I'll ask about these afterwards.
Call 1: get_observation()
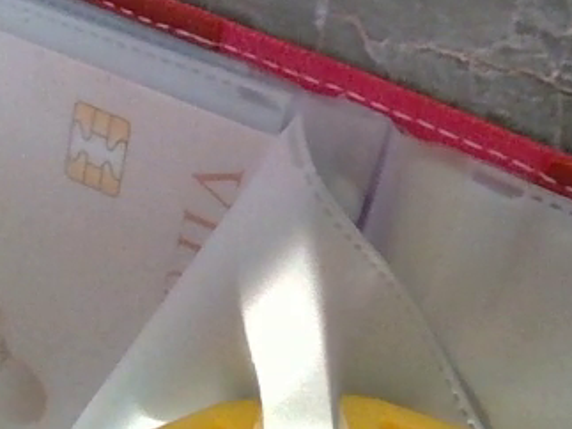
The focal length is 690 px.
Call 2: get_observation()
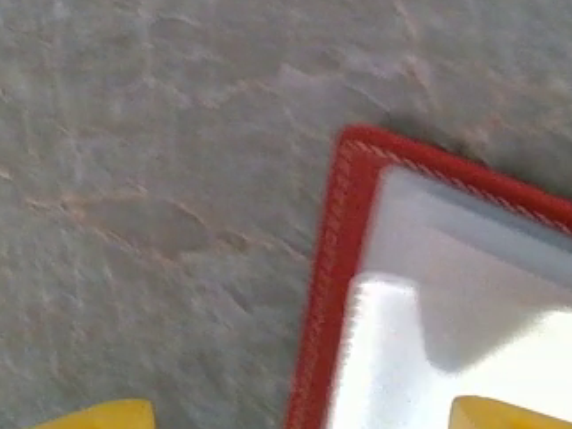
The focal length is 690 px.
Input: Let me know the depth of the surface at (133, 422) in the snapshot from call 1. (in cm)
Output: 10.5 cm from the camera.
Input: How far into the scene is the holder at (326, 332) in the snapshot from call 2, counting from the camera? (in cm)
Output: The camera is 14.4 cm from the holder at (326, 332) in the snapshot from call 2.
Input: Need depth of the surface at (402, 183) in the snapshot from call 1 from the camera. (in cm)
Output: It's about 8.3 cm away.
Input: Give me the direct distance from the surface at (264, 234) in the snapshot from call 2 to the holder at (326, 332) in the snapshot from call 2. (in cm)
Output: Roughly 2.5 cm.
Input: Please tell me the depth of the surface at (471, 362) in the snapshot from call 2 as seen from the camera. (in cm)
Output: The surface at (471, 362) in the snapshot from call 2 sits about 11.7 cm away.
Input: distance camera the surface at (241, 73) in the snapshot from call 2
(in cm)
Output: 14.5 cm from the camera.
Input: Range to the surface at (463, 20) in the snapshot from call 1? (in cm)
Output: The surface at (463, 20) in the snapshot from call 1 sits about 7.6 cm away.
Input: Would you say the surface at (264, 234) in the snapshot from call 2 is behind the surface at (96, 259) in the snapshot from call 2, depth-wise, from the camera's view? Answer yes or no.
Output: No
